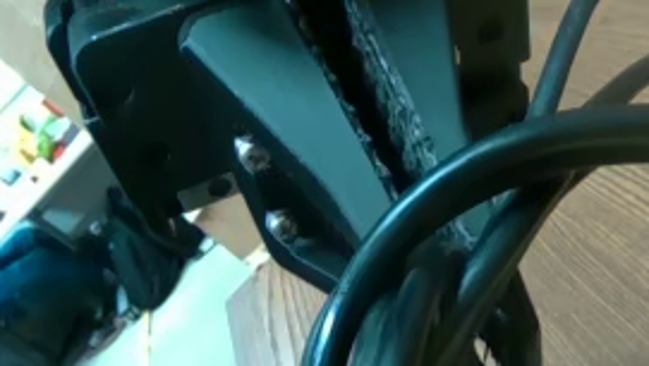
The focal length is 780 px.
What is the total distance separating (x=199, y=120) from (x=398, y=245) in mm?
85

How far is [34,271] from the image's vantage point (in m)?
3.585

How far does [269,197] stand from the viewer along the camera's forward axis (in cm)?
16.2

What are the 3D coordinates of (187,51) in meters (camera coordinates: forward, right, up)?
(0.142, -0.024, 0.024)

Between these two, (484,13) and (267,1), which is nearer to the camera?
(267,1)

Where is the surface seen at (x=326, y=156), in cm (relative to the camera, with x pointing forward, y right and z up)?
(12.7, 0.1, 0.4)

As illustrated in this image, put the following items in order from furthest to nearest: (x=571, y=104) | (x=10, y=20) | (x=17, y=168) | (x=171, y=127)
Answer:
(x=17, y=168), (x=10, y=20), (x=571, y=104), (x=171, y=127)

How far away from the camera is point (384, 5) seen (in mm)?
138

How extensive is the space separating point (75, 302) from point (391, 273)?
12.492ft

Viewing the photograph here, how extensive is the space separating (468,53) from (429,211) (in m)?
0.094

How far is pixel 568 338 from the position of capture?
539 millimetres

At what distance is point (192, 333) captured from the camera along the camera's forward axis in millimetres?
3127

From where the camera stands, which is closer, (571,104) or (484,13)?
(484,13)

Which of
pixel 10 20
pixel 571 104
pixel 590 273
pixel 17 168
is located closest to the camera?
pixel 590 273

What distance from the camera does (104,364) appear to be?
363.6cm

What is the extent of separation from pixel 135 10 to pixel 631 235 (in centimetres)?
49.2

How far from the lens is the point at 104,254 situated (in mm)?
3795

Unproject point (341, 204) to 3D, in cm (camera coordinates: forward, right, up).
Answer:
(12.4, 0.3, -0.3)

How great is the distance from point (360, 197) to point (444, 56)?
0.029 meters

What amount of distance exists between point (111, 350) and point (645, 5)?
11.018ft

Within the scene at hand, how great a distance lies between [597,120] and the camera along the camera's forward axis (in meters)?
0.089

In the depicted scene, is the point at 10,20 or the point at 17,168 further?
the point at 17,168

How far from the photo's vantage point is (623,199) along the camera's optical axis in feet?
1.934
